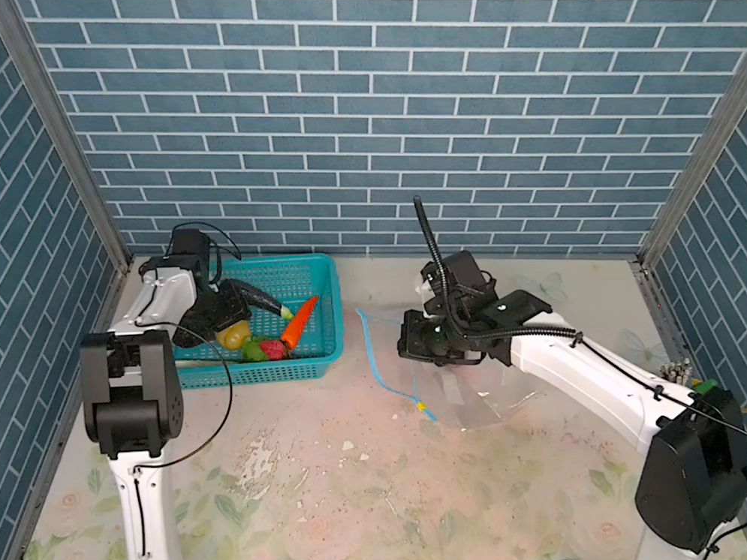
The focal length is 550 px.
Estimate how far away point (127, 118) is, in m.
1.01
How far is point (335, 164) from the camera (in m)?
1.08
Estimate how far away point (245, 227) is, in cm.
120.9
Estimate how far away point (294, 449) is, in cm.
94.9
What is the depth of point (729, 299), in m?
1.01
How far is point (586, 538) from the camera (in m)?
0.85
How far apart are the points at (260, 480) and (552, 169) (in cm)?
80.0
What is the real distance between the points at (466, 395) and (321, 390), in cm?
26.4
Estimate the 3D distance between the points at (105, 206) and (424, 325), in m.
0.76
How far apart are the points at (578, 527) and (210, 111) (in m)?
0.94
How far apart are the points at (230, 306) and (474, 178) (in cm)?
54.2
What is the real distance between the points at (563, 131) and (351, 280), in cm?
52.4
